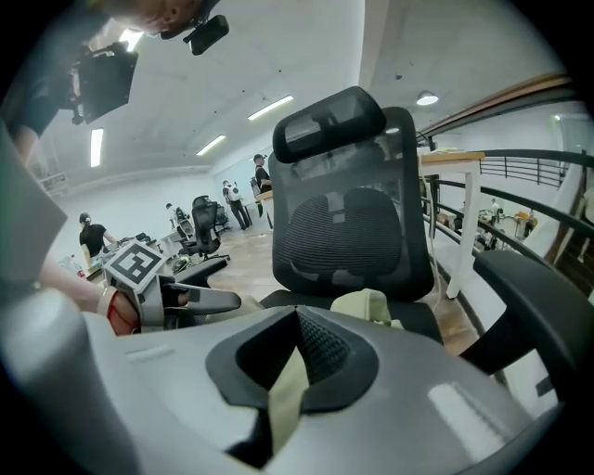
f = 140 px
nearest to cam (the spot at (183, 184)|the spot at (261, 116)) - The spot at (261, 116)
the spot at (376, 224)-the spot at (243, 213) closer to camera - The spot at (376, 224)
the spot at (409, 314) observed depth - 0.25 m
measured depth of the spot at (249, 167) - 4.47 m
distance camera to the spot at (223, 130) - 3.56 m
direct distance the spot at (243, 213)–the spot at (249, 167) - 1.80 m
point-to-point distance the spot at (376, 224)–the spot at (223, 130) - 5.40 m
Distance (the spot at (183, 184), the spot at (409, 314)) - 6.15 m
